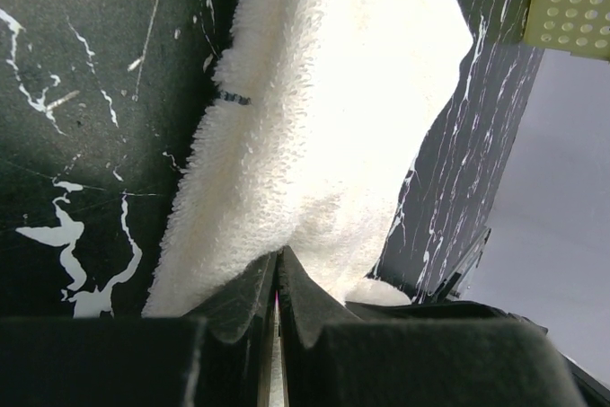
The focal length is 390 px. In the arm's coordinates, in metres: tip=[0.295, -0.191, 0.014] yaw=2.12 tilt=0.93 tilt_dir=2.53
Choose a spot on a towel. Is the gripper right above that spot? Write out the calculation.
Towel: at (337, 74)
Going straight down, the gripper lands at: (262, 247)
Offset right in the image ~ 0.017 m
Offset up in the image ~ 0.066 m
Image right, in the arm's axes = (cos(yaw), sin(yaw)) = (cos(2.12), sin(2.12)) = (-0.522, 0.853)
Image up, in the arm's axes = (-sin(yaw), cos(yaw)) = (-0.853, -0.522)
Move = offset right * image right + offset up * image up = 0.017 * (-0.522, 0.853) + 0.066 * (-0.853, -0.522) = (-0.065, -0.020) m
Goal = tip + move = (0.295, -0.191) + (-0.065, -0.020) = (0.230, -0.211) m
Length of the move = sqrt((-0.065)**2 + (-0.020)**2) = 0.068 m
Lined up (within 0.02 m)? 0.068 >= 0.02, so no
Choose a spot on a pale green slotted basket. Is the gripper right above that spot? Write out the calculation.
Pale green slotted basket: at (580, 13)
Going straight down, the gripper lands at: (262, 247)
Offset right in the image ~ 0.408 m
Offset up in the image ~ 0.056 m
Image right, in the arm's axes = (cos(yaw), sin(yaw)) = (cos(2.12), sin(2.12)) = (-0.522, 0.853)
Image up, in the arm's axes = (-sin(yaw), cos(yaw)) = (-0.853, -0.522)
Move = offset right * image right + offset up * image up = 0.408 * (-0.522, 0.853) + 0.056 * (-0.853, -0.522) = (-0.261, 0.319) m
Goal = tip + move = (0.295, -0.191) + (-0.261, 0.319) = (0.034, 0.128) m
Length of the move = sqrt((-0.261)**2 + 0.319**2) = 0.412 m
Lined up (within 0.02 m)? 0.412 >= 0.02, so no
